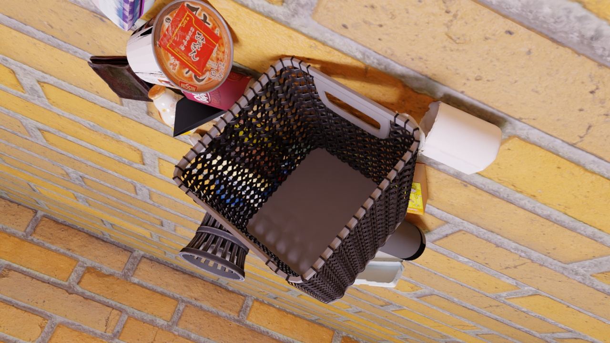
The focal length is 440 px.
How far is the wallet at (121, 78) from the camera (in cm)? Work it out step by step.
Edges: (101, 56), (146, 101)
Actual size ~ 12.1 cm
Apparent size = sqrt((146 - 101)**2 + (101 - 56)**2) = 64 px
Distance from the camera = focal length * actual size / apparent size = 440 * 12.1 / 64 = 83.2 cm
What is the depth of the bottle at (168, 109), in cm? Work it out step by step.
Edges: (158, 85), (188, 134)
Actual size ~ 10.8 cm
Apparent size = sqrt((188 - 158)**2 + (134 - 85)**2) = 57 px
Distance from the camera = focal length * actual size / apparent size = 440 * 10.8 / 57 = 83.4 cm
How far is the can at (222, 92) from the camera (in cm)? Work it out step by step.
Edges: (196, 102), (254, 78)
Actual size ~ 10.1 cm
Apparent size = sqrt((254 - 196)**2 + (102 - 78)**2) = 63 px
Distance from the camera = focal length * actual size / apparent size = 440 * 10.1 / 63 = 70.5 cm
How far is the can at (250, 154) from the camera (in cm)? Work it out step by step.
Edges: (197, 155), (302, 155)
Actual size ~ 19.9 cm
Apparent size = 302 - 197 = 105 px
Distance from the camera = focal length * actual size / apparent size = 440 * 19.9 / 105 = 83.4 cm
